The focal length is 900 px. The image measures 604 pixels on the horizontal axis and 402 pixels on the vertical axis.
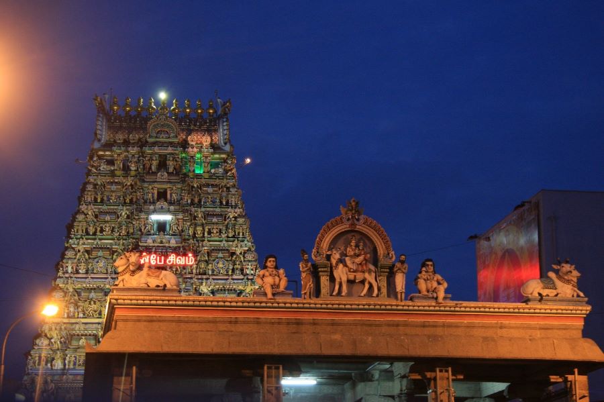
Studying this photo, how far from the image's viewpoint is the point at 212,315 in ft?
113

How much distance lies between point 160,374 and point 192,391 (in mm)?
4103

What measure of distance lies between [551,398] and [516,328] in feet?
12.5

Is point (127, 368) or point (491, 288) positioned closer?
point (127, 368)

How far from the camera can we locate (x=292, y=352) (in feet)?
112

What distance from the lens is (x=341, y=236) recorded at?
37.2 m

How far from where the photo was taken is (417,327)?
116 feet

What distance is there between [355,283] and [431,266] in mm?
3180

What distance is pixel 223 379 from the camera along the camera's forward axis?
37.7 metres

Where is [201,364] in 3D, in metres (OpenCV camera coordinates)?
(-3.95, 6.41, 35.25)

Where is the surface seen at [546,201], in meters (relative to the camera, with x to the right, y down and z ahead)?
(15.18, 0.04, 55.59)

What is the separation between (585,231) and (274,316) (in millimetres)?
28649

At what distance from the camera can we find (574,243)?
55.7m

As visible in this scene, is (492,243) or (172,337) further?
(492,243)

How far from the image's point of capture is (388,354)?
34500mm

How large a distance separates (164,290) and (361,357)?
7977 millimetres

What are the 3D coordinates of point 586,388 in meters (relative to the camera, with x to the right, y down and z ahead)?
(11.31, 7.43, 35.56)

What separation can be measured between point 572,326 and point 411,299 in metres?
6.65

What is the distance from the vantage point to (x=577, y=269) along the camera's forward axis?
182ft

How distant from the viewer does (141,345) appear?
109 ft
